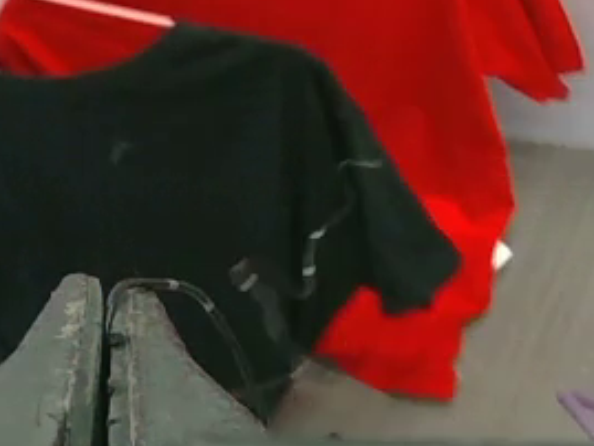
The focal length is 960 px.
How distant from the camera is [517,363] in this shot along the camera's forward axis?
855mm

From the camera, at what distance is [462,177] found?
94.2 centimetres

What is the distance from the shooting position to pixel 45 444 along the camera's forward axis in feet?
0.261

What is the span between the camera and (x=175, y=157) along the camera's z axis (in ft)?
2.226

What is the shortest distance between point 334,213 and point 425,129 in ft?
0.900

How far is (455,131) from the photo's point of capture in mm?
916

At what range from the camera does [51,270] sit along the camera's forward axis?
0.781m

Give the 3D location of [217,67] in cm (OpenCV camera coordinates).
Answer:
(-5.3, -10.2, 62.3)

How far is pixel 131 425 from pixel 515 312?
0.831 m

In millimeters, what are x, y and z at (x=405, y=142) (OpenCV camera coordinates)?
(97, -77, 937)

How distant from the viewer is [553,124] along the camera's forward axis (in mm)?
1018

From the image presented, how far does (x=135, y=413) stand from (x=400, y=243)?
61.7 cm

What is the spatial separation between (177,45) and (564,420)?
0.436 m

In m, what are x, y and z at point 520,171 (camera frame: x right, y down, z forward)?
(0.217, -0.054, 1.015)

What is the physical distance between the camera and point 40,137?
2.247 ft

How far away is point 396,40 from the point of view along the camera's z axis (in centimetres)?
85.7

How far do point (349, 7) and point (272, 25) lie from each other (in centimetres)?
6.7
